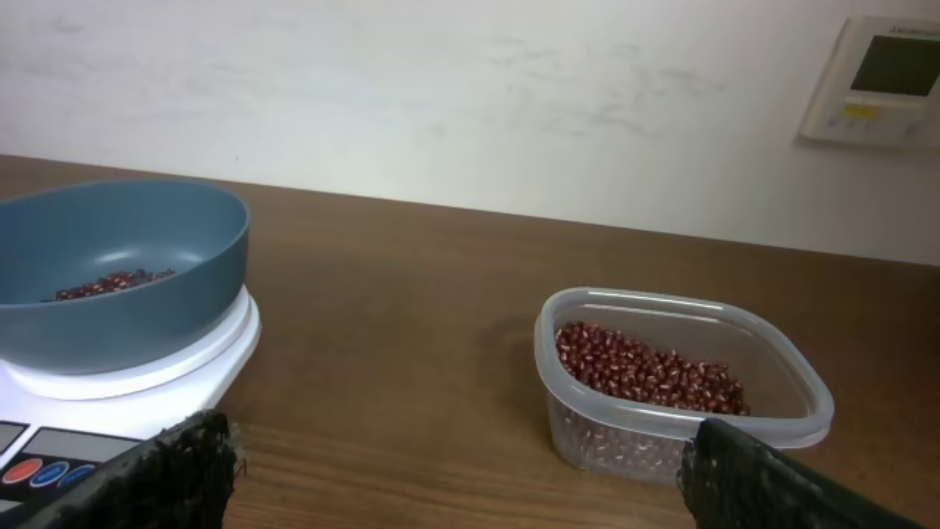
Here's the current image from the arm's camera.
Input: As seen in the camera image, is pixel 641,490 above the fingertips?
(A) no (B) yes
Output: (A) no
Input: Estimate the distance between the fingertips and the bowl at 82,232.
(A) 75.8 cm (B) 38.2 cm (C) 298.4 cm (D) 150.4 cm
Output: (B) 38.2 cm
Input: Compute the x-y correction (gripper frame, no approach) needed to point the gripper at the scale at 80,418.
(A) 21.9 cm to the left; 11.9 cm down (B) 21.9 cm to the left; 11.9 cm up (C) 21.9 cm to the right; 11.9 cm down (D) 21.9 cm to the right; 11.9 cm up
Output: (A) 21.9 cm to the left; 11.9 cm down
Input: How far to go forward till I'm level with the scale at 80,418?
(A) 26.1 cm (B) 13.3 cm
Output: (B) 13.3 cm
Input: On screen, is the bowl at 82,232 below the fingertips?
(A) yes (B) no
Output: (B) no
